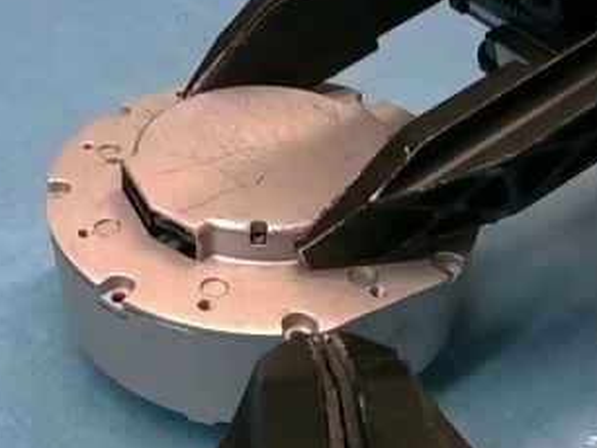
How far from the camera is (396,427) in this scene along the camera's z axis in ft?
0.24

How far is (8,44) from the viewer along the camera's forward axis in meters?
0.30

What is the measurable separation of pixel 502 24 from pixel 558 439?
96mm

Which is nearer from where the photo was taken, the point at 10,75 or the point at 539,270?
the point at 539,270

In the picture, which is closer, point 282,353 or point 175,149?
point 282,353

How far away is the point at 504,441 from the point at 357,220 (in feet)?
0.22

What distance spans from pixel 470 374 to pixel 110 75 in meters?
0.18

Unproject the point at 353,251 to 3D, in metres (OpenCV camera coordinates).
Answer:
(0.010, 0.005, 0.143)

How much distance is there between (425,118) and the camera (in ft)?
0.46

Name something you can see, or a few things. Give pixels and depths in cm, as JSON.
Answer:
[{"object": "round silver housing", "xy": [255, 245], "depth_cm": 14.7}]

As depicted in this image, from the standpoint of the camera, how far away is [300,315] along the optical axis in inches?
5.46

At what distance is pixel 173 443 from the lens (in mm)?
161

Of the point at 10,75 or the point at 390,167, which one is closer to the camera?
the point at 390,167

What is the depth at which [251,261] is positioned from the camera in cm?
14.9

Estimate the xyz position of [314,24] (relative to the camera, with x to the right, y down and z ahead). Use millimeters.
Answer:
(4, -47, 185)

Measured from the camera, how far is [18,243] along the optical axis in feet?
0.69

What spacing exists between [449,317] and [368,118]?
47 mm

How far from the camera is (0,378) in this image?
17.3 cm
